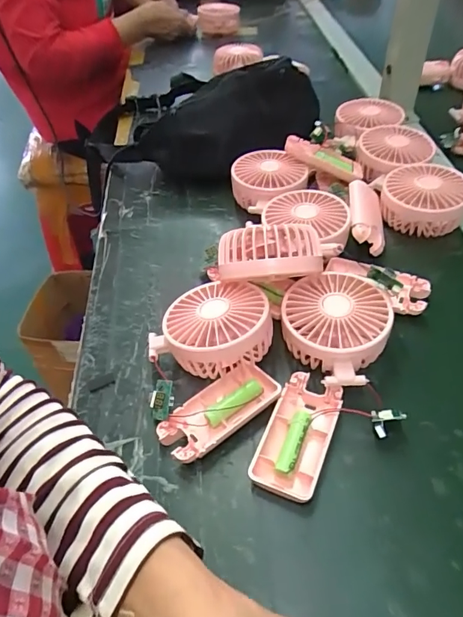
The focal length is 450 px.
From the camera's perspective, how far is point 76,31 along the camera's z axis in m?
0.763

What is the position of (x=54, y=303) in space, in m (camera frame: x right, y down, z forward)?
(-0.430, -0.012, 1.094)

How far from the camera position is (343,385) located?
34.4cm

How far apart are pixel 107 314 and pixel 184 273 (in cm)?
8.8

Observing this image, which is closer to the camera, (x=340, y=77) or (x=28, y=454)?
(x=28, y=454)

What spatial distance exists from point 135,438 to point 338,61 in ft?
2.643

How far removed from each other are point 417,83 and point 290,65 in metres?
0.185

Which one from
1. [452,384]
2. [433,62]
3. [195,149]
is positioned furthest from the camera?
[433,62]

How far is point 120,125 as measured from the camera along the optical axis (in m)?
0.707

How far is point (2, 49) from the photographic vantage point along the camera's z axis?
2.692 feet

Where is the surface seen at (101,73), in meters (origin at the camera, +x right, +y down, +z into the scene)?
(-0.250, -0.452, 0.867)

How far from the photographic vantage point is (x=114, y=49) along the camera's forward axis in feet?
2.767

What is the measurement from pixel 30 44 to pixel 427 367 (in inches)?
30.80

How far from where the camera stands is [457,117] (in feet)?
2.067

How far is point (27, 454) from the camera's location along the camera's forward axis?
0.259 metres

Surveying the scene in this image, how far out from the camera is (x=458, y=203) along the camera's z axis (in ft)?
1.451

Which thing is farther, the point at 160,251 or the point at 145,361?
the point at 160,251

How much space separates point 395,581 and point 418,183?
36.9cm

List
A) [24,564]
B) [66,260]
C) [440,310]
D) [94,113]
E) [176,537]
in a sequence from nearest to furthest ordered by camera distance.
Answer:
[24,564], [176,537], [440,310], [94,113], [66,260]

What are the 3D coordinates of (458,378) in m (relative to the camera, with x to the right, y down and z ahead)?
(0.183, 0.057, 0.364)

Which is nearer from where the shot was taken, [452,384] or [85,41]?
[452,384]

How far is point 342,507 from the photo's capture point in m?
0.304

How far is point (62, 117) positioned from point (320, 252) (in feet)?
2.484
